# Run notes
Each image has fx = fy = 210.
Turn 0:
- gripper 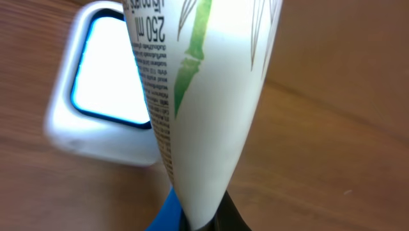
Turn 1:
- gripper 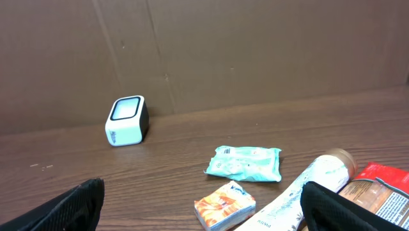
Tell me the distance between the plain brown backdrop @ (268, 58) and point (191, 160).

My estimate is 36.1 cm.

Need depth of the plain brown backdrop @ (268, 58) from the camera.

58.3 cm, roughly.

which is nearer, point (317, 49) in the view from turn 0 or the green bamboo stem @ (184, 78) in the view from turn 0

The green bamboo stem @ (184, 78) in the view from turn 0 is in front.

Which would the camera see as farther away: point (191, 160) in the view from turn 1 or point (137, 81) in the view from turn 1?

Point (137, 81) in the view from turn 1, I'd say.

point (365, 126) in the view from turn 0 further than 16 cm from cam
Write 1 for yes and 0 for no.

1

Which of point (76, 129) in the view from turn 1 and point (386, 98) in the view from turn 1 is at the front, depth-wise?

Point (386, 98) in the view from turn 1, it seems.

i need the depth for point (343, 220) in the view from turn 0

Looks like 28.1 cm.

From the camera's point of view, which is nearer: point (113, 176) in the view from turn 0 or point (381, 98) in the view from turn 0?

That's point (113, 176) in the view from turn 0.

